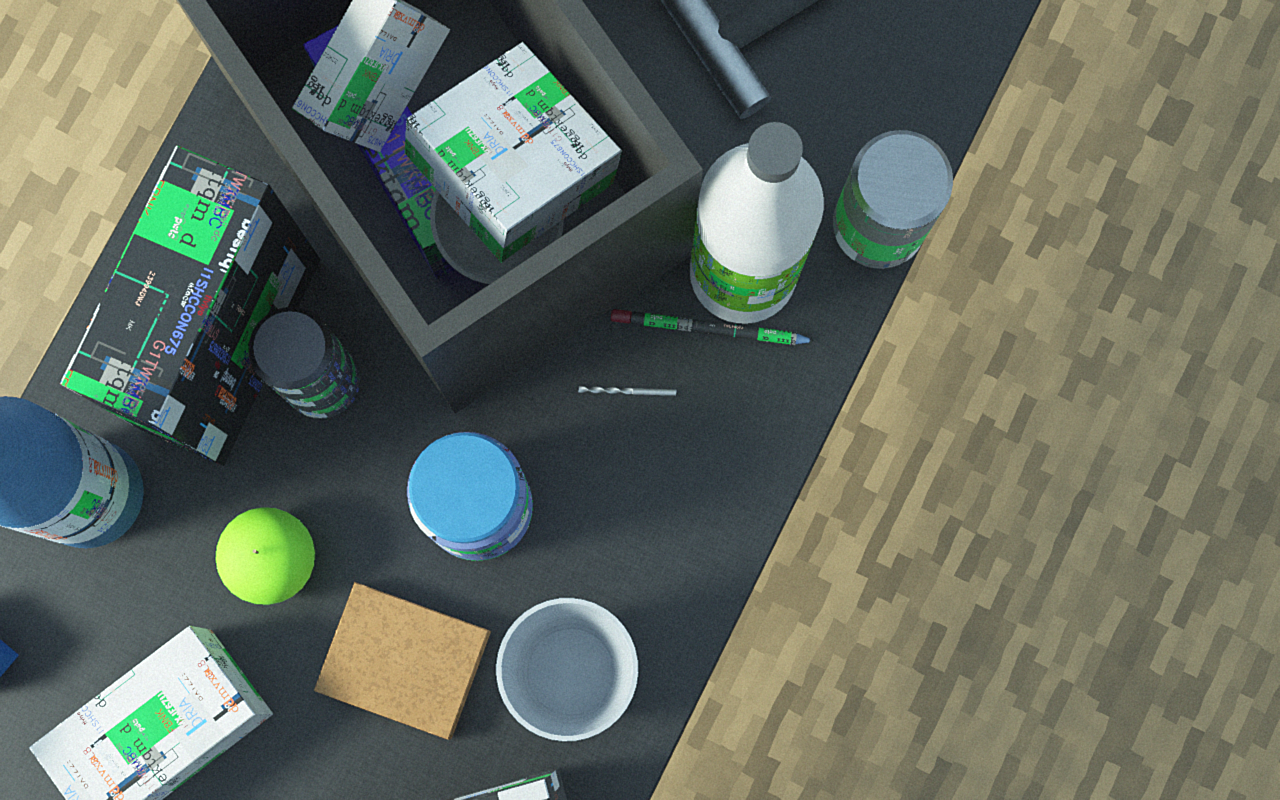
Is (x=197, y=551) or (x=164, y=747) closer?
(x=164, y=747)

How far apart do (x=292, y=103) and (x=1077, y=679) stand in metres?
1.18

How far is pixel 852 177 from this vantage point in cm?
125.2

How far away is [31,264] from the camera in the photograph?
7.267 ft

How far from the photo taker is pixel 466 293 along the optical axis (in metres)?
1.36

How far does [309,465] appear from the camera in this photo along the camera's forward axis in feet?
4.40

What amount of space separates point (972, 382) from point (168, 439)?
1.14 metres

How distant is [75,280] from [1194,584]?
1311 millimetres

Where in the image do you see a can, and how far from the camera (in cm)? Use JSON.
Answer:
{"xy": [304, 362], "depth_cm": 121.6}

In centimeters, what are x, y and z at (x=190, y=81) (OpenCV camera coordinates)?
(-52.2, -37.0, 225.0)

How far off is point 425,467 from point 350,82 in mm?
246

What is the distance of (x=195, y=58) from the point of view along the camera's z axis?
2.25 m

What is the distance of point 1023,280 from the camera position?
2.22 meters

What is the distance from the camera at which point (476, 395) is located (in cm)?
133.5

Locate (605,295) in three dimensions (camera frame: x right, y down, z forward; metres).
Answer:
(-0.023, -0.070, 1.303)

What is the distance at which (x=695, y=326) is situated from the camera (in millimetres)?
1349

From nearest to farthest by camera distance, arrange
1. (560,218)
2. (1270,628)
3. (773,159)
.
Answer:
(773,159) < (560,218) < (1270,628)
